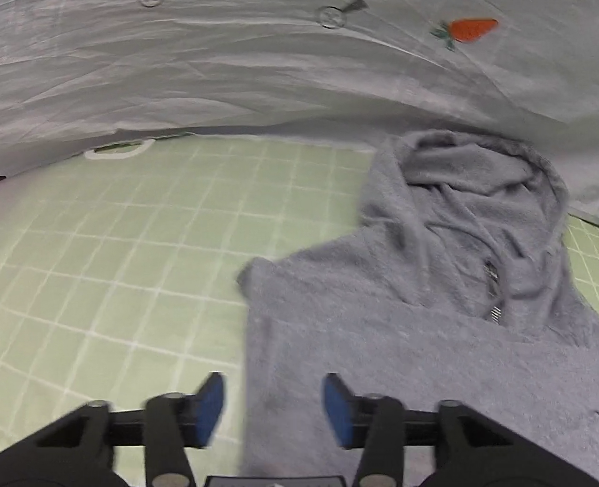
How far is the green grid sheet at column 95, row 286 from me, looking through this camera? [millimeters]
about 242 millimeters
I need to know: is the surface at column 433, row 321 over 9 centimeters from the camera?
yes
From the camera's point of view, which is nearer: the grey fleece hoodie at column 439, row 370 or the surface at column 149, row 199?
the grey fleece hoodie at column 439, row 370
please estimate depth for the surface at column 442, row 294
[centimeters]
about 23.9 centimeters
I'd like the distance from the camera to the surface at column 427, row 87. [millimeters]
about 337 millimeters
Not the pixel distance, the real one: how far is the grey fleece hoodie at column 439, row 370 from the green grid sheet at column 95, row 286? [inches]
about 10.1 inches
